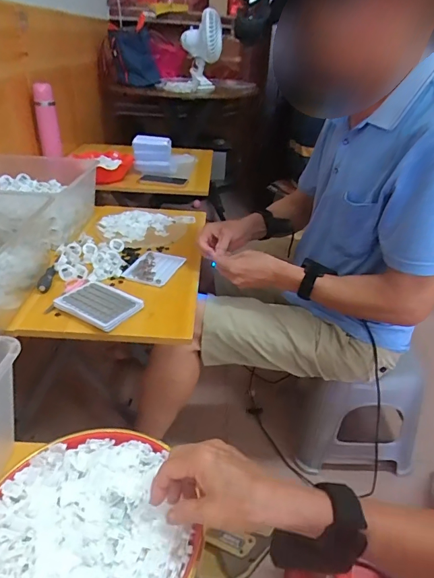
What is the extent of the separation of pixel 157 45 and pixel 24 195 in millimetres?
1121

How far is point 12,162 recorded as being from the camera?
3.388 ft

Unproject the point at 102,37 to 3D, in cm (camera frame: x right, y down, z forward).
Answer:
(-44.0, -96.4, 154.7)

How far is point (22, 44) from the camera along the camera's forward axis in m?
1.194

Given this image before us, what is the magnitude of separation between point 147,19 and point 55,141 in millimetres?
725

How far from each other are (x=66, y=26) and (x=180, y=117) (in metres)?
0.819

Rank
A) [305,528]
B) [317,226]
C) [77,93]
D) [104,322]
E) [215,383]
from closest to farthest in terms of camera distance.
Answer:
[305,528], [104,322], [317,226], [215,383], [77,93]

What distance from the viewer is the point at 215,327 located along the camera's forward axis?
2.592 ft

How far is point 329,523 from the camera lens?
321 millimetres

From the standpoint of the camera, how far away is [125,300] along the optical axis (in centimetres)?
72.3

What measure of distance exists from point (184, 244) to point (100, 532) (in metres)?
0.657

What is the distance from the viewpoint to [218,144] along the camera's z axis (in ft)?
7.492

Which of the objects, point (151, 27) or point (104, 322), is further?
point (151, 27)

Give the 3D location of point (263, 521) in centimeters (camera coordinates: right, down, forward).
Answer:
(3.7, 18.4, 32.1)

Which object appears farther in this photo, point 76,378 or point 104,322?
point 76,378

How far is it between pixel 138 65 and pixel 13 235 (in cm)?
106.3

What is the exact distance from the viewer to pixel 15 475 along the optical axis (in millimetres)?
426

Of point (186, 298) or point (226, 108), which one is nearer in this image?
point (186, 298)

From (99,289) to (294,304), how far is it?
1.294ft

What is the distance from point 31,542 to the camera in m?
0.363

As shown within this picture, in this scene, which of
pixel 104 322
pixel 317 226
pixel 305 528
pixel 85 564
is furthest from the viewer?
pixel 317 226

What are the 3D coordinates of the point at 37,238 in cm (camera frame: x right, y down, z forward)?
(-38.9, -11.0, 87.4)

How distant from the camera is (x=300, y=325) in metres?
0.784
